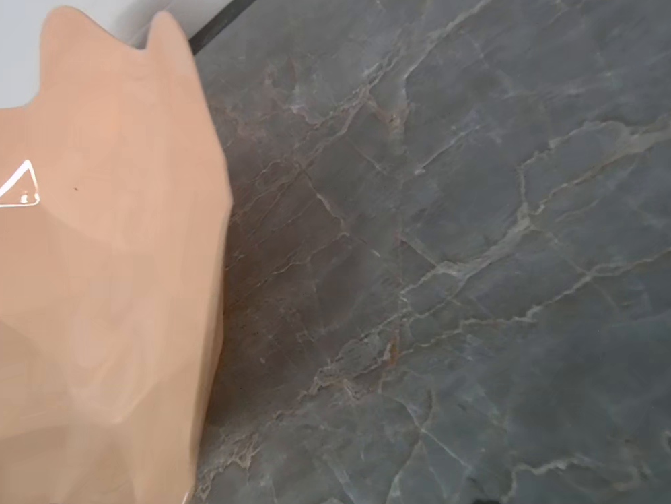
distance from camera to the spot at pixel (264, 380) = 172mm
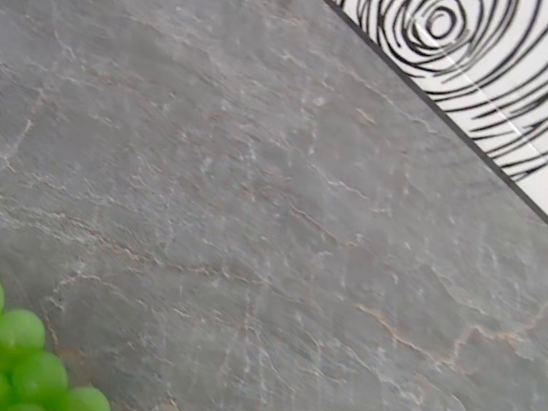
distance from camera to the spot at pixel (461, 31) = 450mm
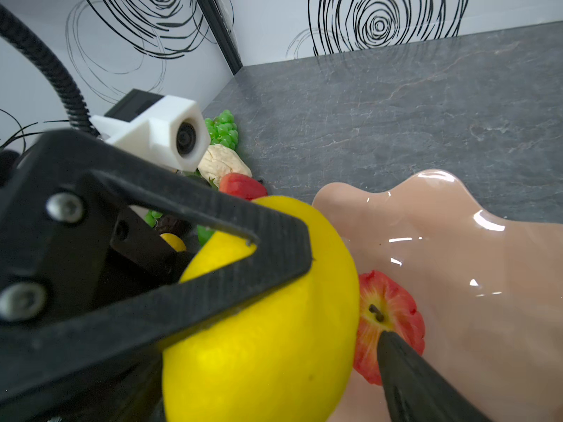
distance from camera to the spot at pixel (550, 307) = 155mm
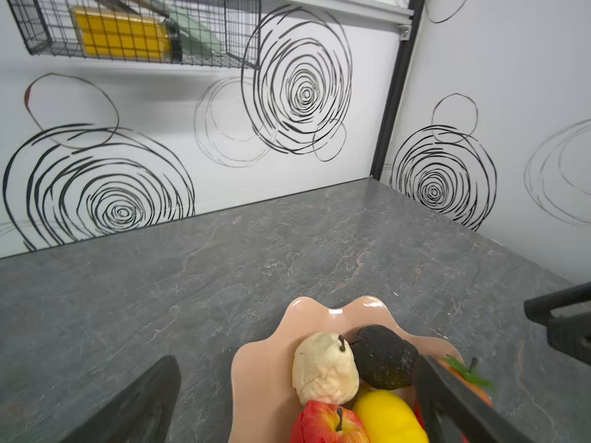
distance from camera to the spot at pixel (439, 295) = 425mm
